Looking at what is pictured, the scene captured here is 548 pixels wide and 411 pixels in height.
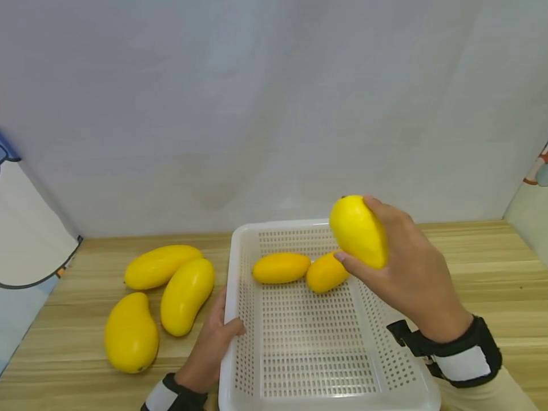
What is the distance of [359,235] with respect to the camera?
1.141ft

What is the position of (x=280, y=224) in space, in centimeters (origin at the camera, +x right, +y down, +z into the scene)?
(1.2, 4.1, 57.6)

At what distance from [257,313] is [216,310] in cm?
11.4

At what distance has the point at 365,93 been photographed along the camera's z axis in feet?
1.662

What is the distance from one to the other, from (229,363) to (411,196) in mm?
523

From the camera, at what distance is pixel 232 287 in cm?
47.3

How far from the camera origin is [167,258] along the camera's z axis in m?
0.582

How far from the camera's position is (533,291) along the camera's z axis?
543mm

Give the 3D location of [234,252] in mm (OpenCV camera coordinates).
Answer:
(-72, 95, 523)

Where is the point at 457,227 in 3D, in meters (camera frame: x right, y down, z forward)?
(0.428, 0.057, 0.687)

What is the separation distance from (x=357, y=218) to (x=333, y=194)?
305 millimetres

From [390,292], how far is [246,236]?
0.982 ft

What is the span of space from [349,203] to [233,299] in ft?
0.816

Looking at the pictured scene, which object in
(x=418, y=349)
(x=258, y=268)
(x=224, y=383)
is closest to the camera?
(x=418, y=349)

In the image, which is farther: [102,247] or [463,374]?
[102,247]

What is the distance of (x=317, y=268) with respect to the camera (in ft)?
1.868

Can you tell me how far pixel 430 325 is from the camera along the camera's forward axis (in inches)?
11.90

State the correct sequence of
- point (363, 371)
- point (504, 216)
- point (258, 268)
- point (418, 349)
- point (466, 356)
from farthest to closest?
1. point (504, 216)
2. point (258, 268)
3. point (363, 371)
4. point (418, 349)
5. point (466, 356)

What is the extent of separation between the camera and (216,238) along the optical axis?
0.694 metres

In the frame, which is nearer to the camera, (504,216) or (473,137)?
(473,137)

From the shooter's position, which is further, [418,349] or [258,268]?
[258,268]

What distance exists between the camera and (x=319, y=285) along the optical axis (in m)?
0.555

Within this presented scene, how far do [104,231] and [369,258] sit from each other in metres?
0.628
